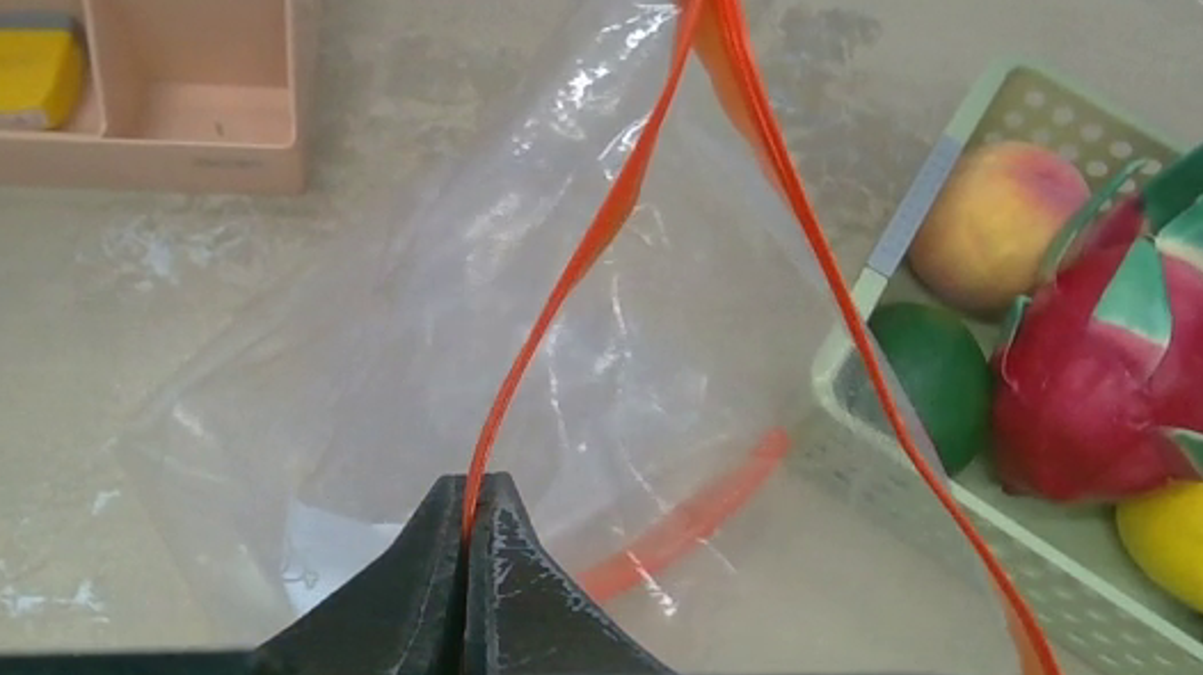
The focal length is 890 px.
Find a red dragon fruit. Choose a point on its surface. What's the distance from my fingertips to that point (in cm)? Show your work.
Where the fingertips would meet: at (474, 492), depth ≈ 14.8 cm
Red dragon fruit: at (1119, 367), depth ≈ 32.7 cm
Forward = object depth - fingertip depth = 32.7 - 14.8 = 17.9 cm
Right of the fingertips ≈ 22.9 cm
Down from the fingertips ≈ -1.5 cm
Total distance = √(forward² + right² + down²) = √(17.9² + 22.9² + (-1.5)²) = 29.1 cm
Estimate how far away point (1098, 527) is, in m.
0.398
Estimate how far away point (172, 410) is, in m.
0.385
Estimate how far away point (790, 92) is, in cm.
48.3
